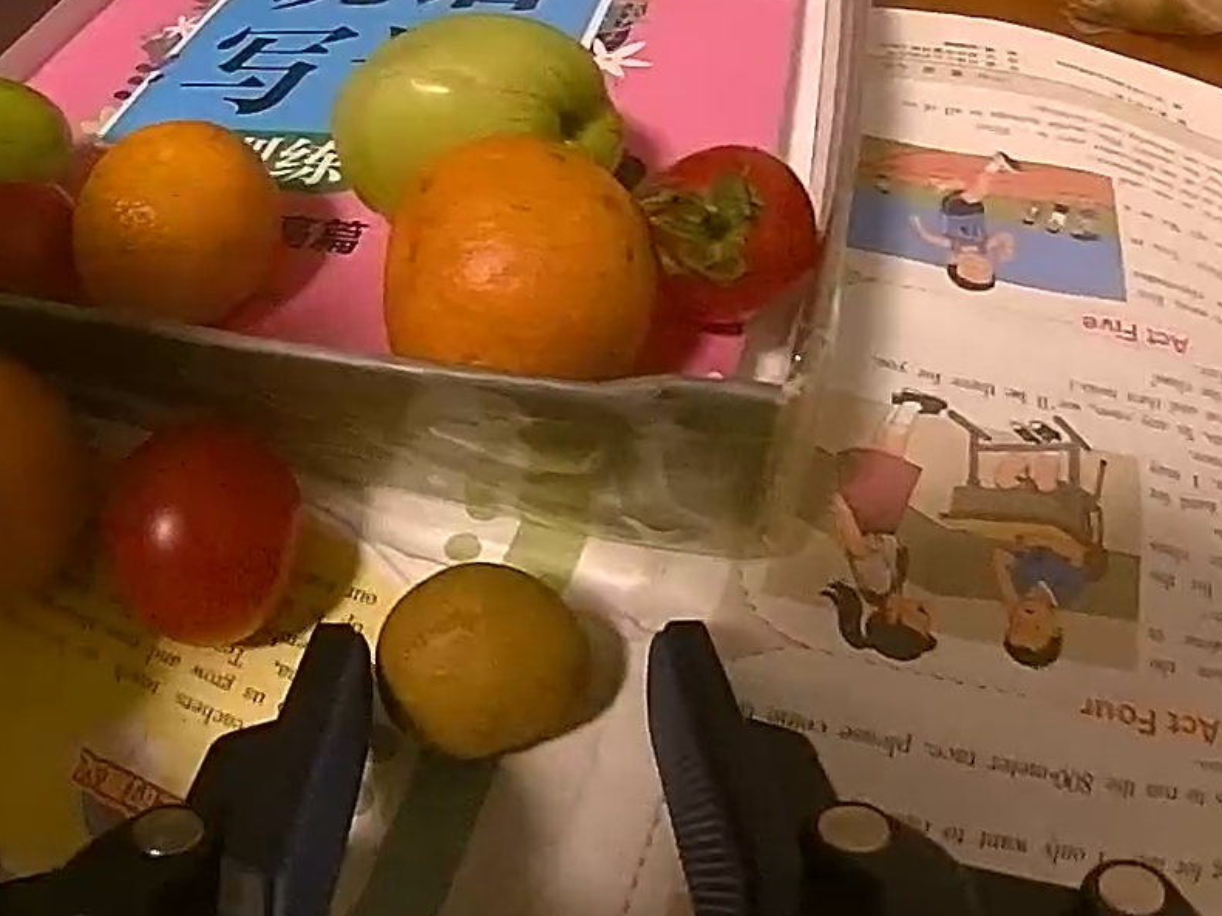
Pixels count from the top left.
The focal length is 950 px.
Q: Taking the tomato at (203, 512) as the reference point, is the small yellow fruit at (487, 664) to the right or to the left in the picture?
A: right
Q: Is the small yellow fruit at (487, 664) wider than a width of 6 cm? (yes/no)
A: no
